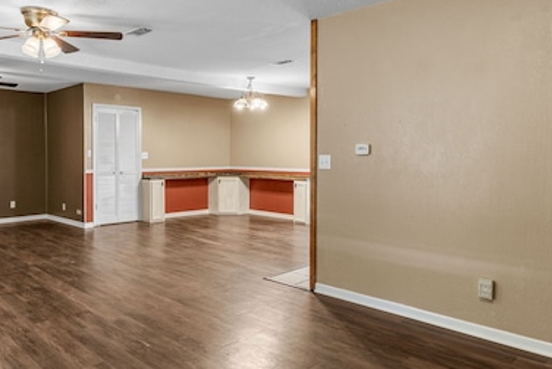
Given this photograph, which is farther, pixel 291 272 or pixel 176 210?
pixel 176 210

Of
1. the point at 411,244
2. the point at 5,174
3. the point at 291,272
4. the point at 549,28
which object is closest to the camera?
the point at 549,28

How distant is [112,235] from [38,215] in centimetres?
262

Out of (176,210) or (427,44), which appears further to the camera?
(176,210)

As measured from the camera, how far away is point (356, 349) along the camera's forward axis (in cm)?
309

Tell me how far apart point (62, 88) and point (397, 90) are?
21.4 ft

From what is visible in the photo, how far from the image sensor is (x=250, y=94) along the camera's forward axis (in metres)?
8.01

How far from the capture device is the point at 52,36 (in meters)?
3.77

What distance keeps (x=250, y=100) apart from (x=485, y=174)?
17.3 feet

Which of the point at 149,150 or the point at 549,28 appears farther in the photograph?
the point at 149,150

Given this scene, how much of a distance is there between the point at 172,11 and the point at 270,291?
108 inches

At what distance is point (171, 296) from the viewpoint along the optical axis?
13.3 ft

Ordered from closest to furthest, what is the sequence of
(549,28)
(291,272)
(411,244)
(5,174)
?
(549,28)
(411,244)
(291,272)
(5,174)

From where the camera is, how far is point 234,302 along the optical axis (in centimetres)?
393

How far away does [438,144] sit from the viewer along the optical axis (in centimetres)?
351

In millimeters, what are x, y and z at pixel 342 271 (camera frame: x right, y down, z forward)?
(587, 768, 4093)

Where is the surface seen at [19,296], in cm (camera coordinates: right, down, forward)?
(-233, 101, 393)

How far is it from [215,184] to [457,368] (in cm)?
706

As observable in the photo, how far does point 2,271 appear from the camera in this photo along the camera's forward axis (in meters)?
4.73

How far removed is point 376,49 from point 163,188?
5.56 meters

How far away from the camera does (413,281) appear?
3.66 meters

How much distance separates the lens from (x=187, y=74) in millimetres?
6858

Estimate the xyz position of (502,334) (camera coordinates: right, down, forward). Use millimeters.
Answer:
(1556, 1026, 3263)
